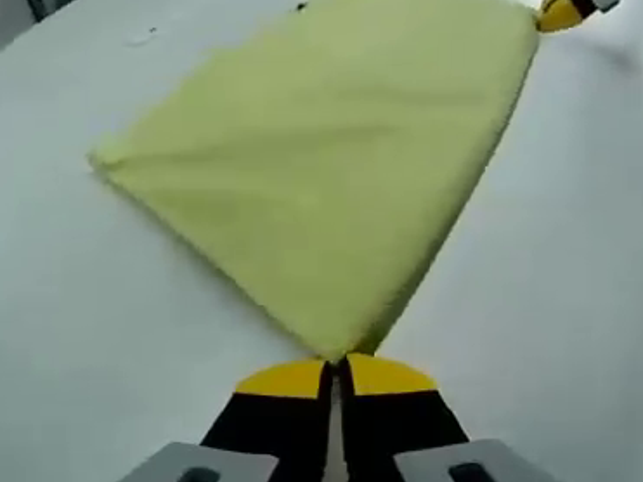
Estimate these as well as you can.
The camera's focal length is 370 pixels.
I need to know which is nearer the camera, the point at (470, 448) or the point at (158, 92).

The point at (470, 448), I think.

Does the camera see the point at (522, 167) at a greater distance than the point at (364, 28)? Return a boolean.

False

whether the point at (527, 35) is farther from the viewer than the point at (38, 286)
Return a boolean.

True

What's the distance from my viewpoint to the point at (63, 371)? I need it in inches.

I'd say 5.5 in.

